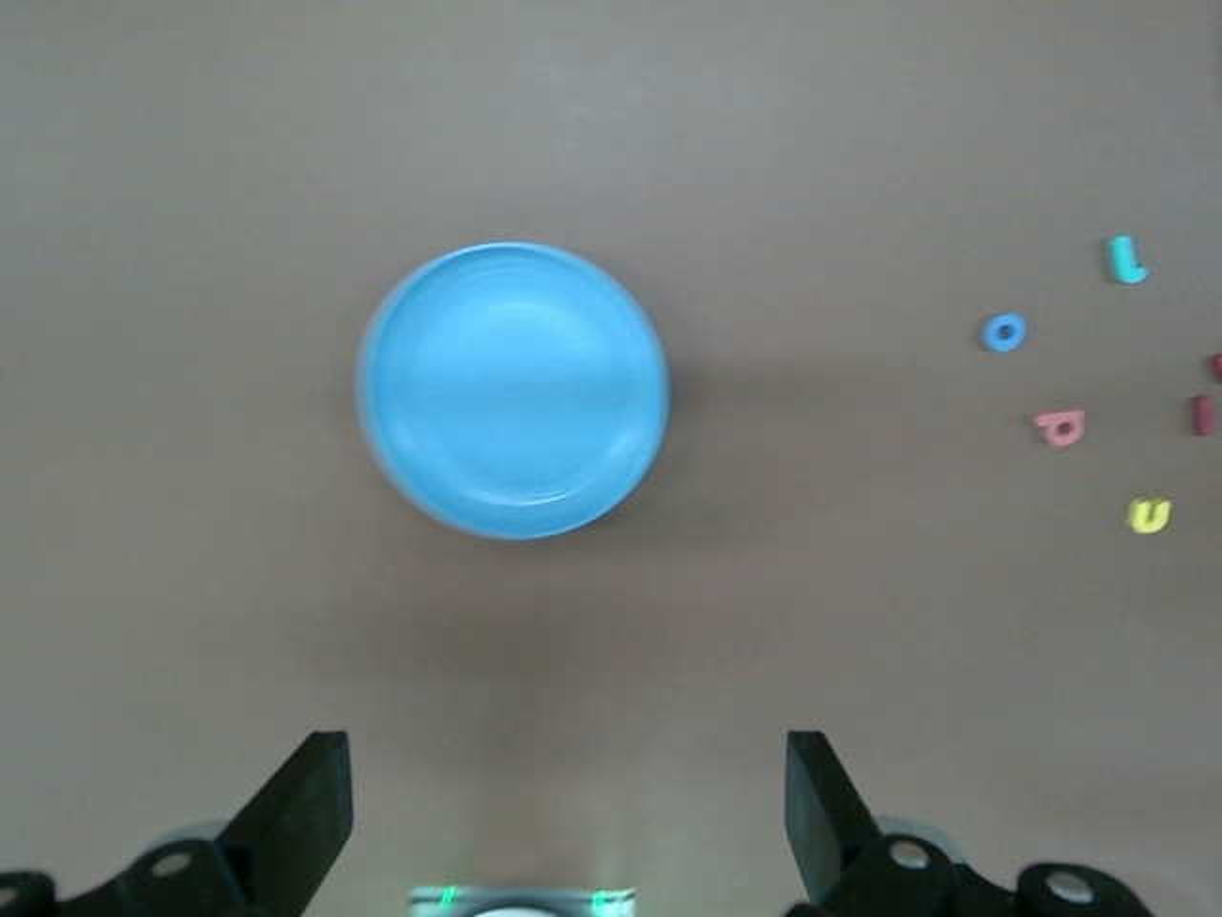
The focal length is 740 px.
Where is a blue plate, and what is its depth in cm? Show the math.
Pixel: (510, 373)
Edges: (358, 390), (667, 390)
Size in pixels = 667 - 358 = 309 px
Actual size: about 19.9 cm
Depth = focal length * actual size / size in pixels = 740 * 19.9 / 309 = 47.7 cm
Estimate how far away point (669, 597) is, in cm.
55.4
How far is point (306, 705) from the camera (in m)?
0.580
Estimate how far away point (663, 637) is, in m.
0.564
